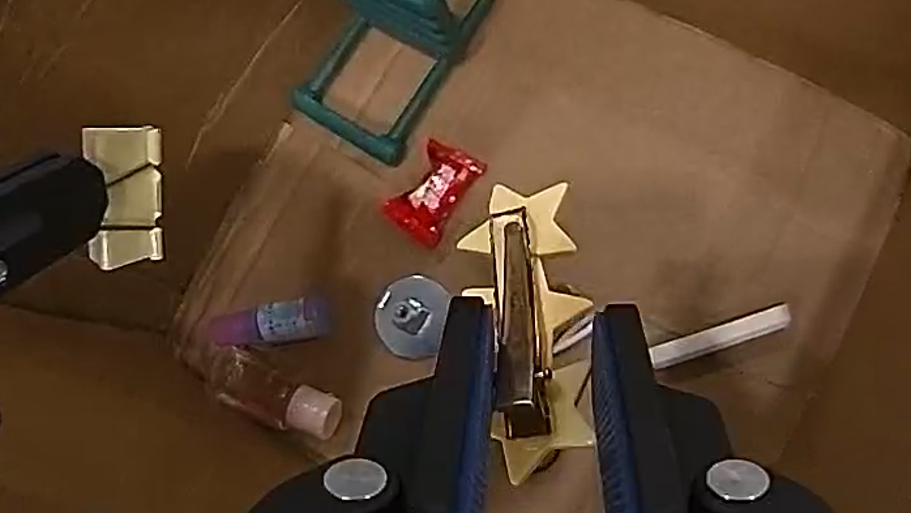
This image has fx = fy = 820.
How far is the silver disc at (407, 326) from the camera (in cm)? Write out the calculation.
Physical size: about 3.8 cm
Edge pixels: (399, 357), (421, 276)
Size in the image = sqrt((421 - 399)^2 + (357 - 276)^2) = 84 px
Depth = focal length * physical size / size in the image = 820 * 3.8 / 84 = 37.1 cm
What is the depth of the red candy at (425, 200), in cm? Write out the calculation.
Physical size: about 4.5 cm
Edge pixels: (405, 232), (458, 148)
Size in the image = sqrt((458 - 405)^2 + (232 - 148)^2) = 99 px
Depth = focal length * physical size / size in the image = 820 * 4.5 / 99 = 37.3 cm
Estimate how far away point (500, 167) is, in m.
0.373
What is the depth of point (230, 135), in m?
0.344
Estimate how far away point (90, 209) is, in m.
0.162
